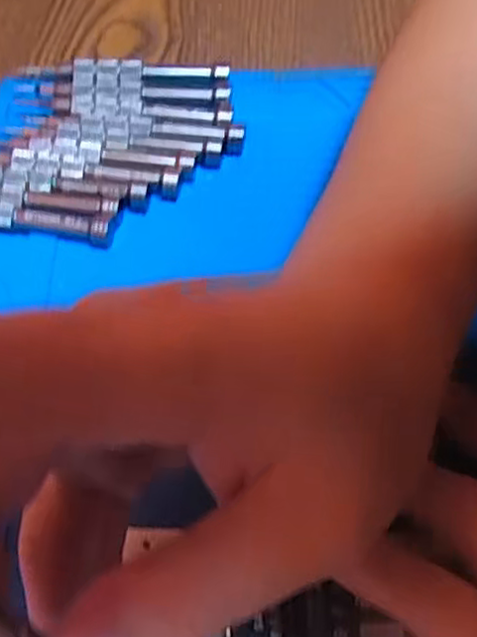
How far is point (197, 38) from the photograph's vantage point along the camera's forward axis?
38.3cm

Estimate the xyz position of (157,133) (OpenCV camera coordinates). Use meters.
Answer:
(-0.039, -0.078, 0.314)

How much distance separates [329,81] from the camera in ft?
1.16

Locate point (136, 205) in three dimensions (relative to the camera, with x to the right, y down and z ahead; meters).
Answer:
(-0.045, -0.044, 0.292)

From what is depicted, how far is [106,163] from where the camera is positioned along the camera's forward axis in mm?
302

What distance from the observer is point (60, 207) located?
282 millimetres

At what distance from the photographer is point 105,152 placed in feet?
1.00

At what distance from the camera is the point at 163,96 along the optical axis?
33.0 centimetres

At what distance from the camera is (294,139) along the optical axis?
32.8 centimetres

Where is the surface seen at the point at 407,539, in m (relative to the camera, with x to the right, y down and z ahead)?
(0.044, 0.060, 0.175)

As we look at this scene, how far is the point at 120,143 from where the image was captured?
0.31 metres

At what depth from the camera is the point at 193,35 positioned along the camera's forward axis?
384 millimetres
